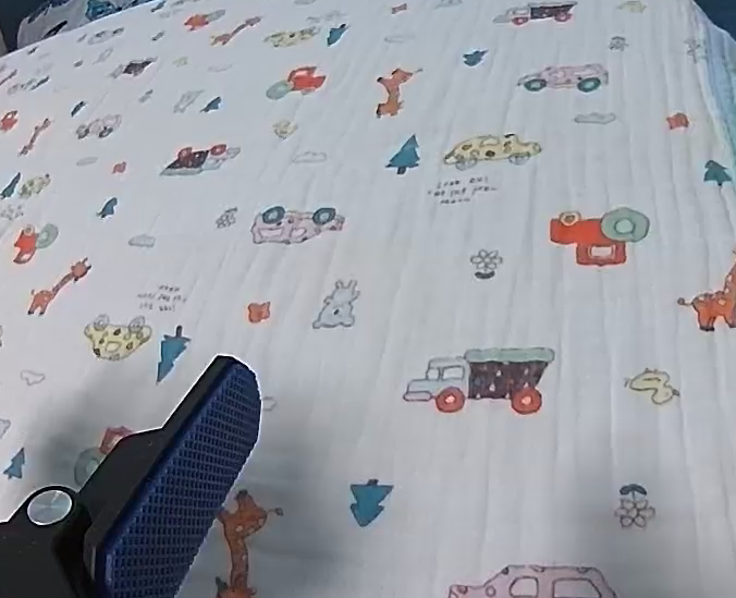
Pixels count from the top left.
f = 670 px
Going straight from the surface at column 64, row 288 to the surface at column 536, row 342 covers 28.5 cm.
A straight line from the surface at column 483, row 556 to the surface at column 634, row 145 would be 20.8 cm long.
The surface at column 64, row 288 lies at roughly 38.5 cm from the camera.
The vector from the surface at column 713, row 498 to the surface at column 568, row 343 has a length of 8.4 cm.
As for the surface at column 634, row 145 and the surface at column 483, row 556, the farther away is the surface at column 634, row 145.
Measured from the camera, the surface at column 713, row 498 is 19.2 cm away.
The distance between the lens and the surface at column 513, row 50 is 39.3 cm.
